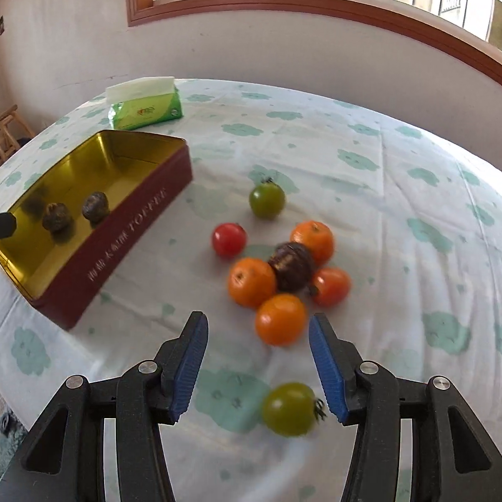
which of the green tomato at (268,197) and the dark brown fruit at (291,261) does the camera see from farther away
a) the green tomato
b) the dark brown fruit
a)

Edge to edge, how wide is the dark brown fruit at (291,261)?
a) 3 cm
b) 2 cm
a)

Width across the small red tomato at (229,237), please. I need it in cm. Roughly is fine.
3 cm

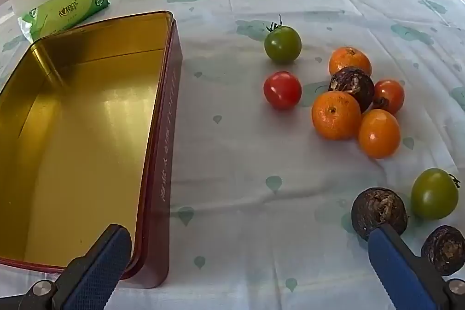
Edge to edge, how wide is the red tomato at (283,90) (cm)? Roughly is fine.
3 cm

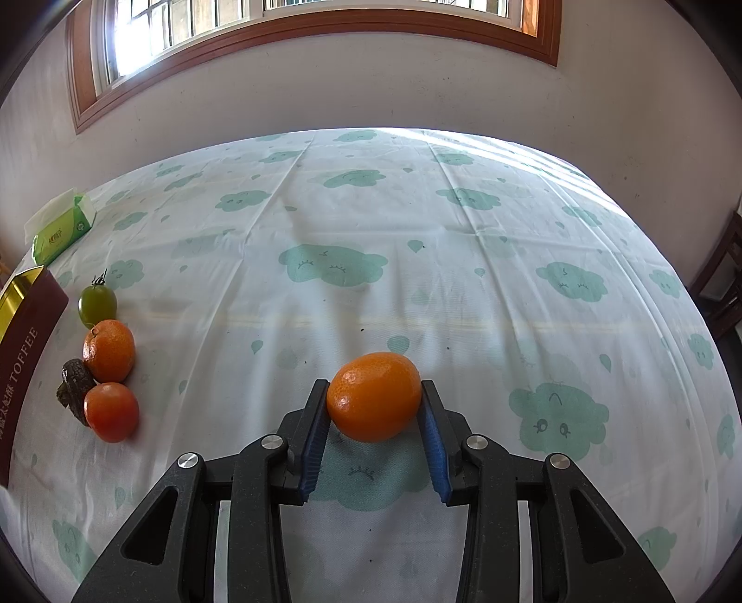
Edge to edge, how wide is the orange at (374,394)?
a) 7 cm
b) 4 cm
b)

